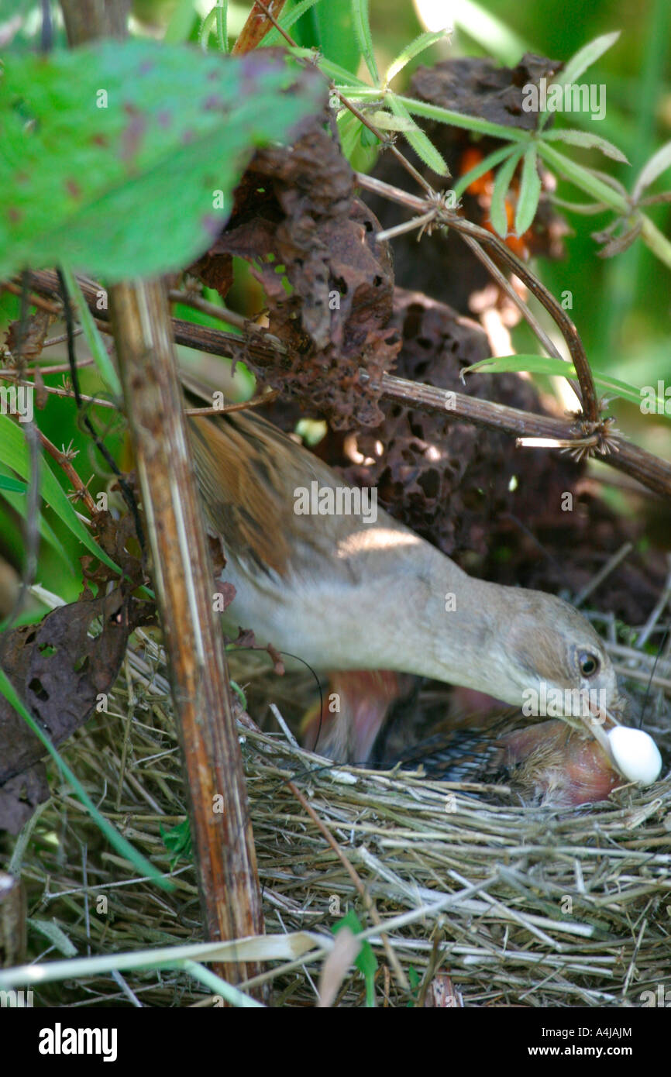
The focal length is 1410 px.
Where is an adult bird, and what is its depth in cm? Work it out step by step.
Pixel: (380, 591)
Endpoints: (196, 475), (610, 727)
Size in pixels = sqrt((610 - 196)^2 + (727 - 475)^2) = 485 px
Actual size: about 8.5 cm
Depth = focal length * actual size / size in pixels = 1410 * 8.5 / 485 = 24.7 cm
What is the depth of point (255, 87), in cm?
14.4
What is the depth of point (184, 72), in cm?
14.5
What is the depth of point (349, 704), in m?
0.262
